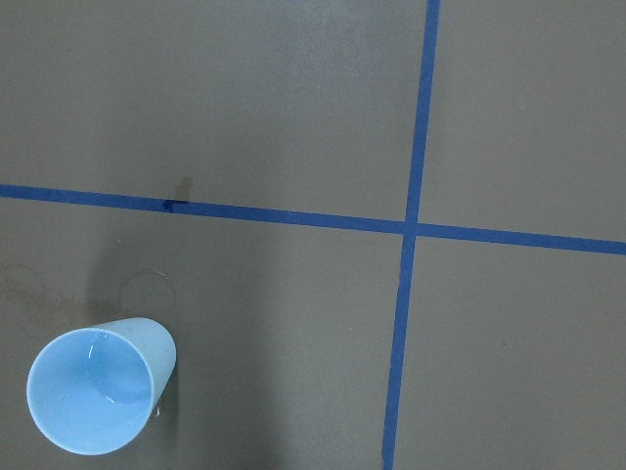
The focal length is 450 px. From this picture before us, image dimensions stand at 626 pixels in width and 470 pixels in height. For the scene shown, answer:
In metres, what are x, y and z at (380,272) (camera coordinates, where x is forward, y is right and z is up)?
(0.352, 0.053, -0.031)

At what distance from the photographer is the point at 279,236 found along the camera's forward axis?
13.77 inches

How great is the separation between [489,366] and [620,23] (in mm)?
286

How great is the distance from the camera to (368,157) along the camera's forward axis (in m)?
0.349

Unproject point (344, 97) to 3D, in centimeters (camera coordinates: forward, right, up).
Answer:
(34.7, 2.4, 10.4)

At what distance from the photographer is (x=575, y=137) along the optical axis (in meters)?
0.350

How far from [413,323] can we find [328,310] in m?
0.067

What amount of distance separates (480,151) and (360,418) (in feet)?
0.751

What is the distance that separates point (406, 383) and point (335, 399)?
57mm

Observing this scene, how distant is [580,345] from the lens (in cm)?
35.6

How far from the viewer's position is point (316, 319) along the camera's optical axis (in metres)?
0.352

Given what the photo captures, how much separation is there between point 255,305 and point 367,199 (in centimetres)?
12.0

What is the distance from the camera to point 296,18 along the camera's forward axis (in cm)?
34.5

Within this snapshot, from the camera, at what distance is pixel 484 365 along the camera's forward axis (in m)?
0.355

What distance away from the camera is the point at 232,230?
13.74 inches

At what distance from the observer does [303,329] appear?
35.2 centimetres

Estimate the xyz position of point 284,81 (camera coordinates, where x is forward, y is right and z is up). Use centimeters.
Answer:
(34.6, -2.2, 11.6)

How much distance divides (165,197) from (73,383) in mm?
145
